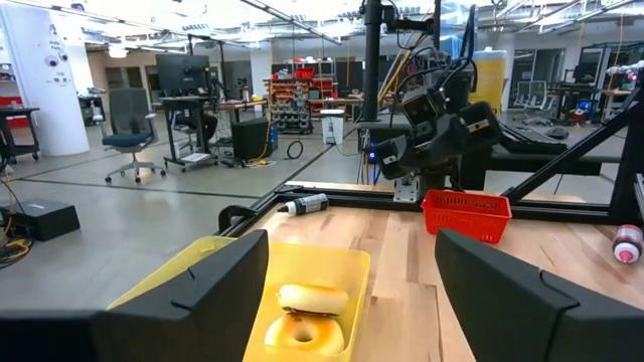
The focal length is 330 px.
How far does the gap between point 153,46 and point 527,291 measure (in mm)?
6514

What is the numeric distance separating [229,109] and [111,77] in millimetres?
2510

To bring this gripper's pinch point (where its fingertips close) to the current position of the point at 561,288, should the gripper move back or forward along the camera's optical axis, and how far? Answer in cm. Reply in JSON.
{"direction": "back", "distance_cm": 4.4}

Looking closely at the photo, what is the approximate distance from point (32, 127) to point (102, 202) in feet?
9.13

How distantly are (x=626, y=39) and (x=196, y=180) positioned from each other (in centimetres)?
615.9

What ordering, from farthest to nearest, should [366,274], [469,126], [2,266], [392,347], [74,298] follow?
[2,266]
[74,298]
[469,126]
[366,274]
[392,347]

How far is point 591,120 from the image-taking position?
4563mm

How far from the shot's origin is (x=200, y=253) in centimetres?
49.2

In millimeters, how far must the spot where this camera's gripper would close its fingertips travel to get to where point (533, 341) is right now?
56

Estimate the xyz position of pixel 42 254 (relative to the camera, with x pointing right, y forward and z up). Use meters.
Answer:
(-2.037, 2.323, -0.510)

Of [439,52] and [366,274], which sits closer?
[366,274]

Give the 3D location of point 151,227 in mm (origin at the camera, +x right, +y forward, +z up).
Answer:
(-1463, 2730, -367)

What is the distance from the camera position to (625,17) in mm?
4511

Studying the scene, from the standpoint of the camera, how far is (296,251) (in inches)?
18.42

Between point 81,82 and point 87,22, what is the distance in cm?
95.7

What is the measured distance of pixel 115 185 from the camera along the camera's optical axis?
386.6 cm

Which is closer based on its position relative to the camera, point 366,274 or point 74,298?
point 366,274

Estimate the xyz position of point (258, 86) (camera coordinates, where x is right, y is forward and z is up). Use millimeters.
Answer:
(-1146, 5578, 1670)

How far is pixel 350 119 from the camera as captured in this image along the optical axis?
5.68m

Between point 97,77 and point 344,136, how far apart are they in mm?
4364

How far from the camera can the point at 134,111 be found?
11.960 ft

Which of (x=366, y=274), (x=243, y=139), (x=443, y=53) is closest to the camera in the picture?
(x=366, y=274)

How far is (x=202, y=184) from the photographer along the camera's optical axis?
3.83 metres

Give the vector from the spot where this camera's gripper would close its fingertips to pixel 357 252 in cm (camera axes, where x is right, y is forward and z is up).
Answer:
(3.3, 32.2, -7.2)

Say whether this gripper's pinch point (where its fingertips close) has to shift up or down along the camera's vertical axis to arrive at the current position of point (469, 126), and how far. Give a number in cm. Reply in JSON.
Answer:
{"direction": "up", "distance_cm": 10.1}

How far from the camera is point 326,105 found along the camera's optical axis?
548.5cm

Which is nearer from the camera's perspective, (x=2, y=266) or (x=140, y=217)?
(x=2, y=266)
